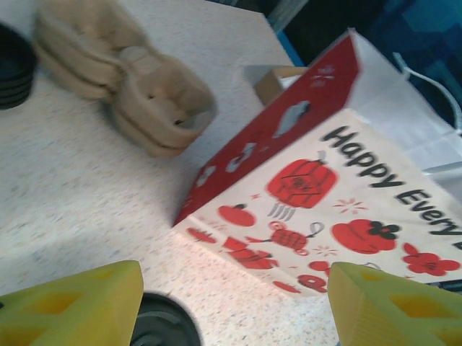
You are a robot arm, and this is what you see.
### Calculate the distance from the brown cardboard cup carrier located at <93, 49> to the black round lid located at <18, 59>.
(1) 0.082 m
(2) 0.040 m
1

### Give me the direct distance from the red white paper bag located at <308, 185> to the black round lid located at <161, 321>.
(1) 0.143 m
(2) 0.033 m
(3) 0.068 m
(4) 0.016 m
1

